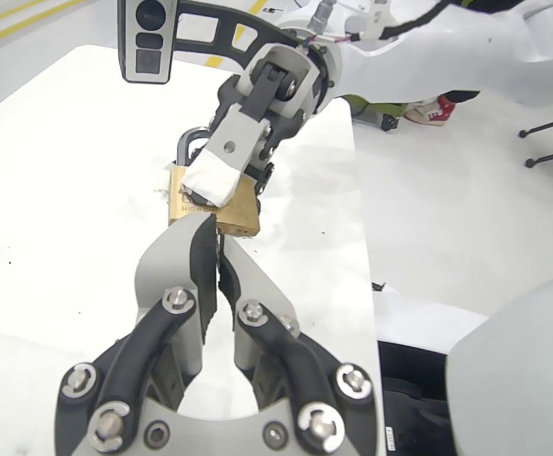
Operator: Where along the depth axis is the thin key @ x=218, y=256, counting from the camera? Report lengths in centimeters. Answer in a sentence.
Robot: The thin key @ x=218, y=256 sits about 11.5 centimetres away.
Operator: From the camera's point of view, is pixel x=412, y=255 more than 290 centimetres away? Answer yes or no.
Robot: no
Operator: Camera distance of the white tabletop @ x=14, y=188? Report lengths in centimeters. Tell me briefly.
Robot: About 28.8 centimetres.
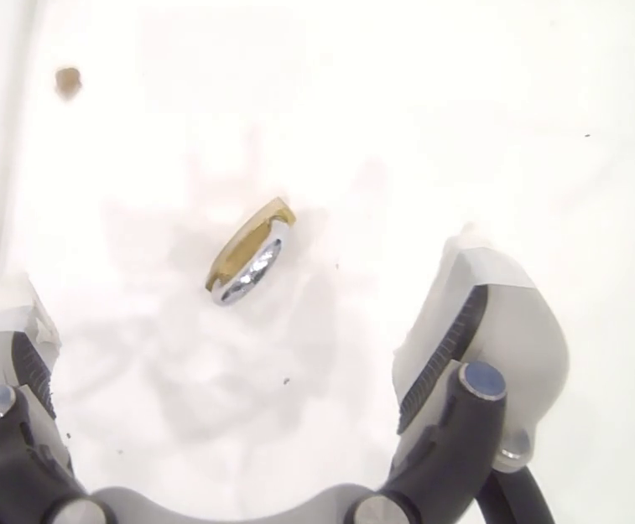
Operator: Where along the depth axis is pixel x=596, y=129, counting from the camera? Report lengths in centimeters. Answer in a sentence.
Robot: Pixel x=596, y=129 sits about 20.0 centimetres away.
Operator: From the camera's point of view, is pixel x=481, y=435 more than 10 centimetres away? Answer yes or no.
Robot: no
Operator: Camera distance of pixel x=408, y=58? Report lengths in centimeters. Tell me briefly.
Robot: About 17.7 centimetres.
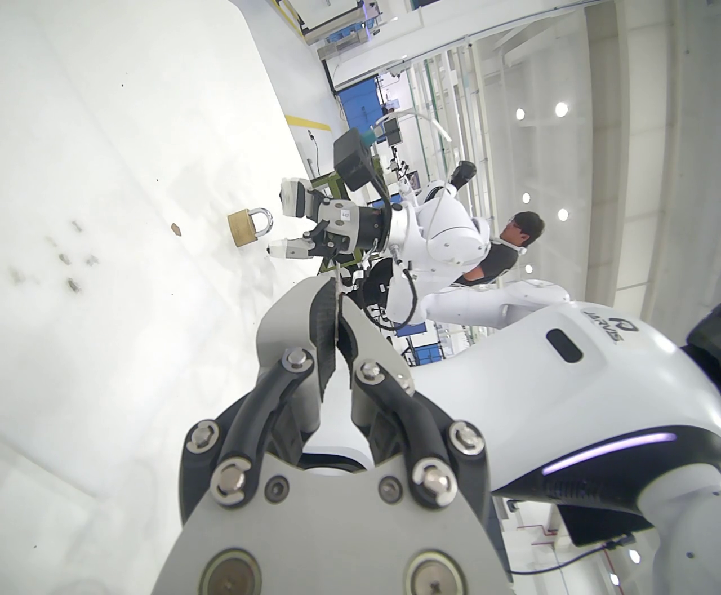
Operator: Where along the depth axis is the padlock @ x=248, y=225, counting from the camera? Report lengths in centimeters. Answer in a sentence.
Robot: The padlock @ x=248, y=225 sits about 36.9 centimetres away.
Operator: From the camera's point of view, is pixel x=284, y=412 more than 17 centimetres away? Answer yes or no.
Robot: no
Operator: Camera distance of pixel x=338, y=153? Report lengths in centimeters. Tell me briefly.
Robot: About 27.4 centimetres.
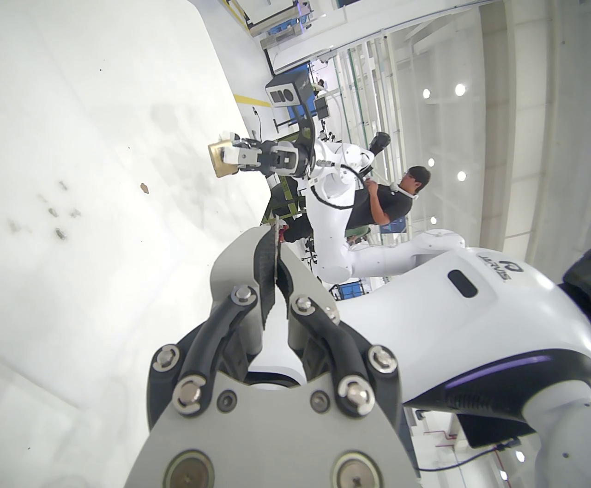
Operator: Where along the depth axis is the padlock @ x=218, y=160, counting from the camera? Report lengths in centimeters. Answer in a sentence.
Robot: The padlock @ x=218, y=160 sits about 30.2 centimetres away.
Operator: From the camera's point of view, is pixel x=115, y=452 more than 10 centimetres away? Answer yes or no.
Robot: yes
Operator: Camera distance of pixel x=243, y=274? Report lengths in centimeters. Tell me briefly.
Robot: About 9.5 centimetres.
